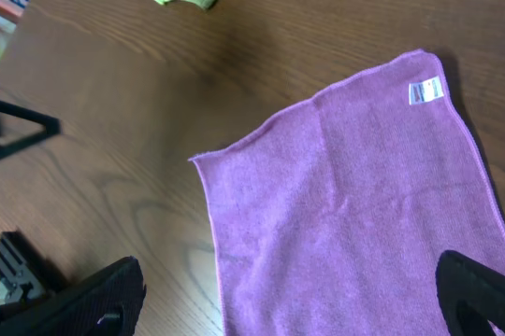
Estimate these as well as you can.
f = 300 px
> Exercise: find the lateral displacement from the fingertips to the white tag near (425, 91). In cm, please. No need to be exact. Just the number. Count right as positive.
+15
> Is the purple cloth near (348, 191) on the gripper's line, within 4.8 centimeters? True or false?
False
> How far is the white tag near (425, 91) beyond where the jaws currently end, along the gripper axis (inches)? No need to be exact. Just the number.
10
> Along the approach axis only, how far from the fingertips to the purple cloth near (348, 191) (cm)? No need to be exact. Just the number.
21
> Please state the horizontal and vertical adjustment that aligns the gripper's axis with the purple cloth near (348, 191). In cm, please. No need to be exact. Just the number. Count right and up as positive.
[+7, -9]
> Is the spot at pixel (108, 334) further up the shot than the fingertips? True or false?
False
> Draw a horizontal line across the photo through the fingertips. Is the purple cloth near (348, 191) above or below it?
Above
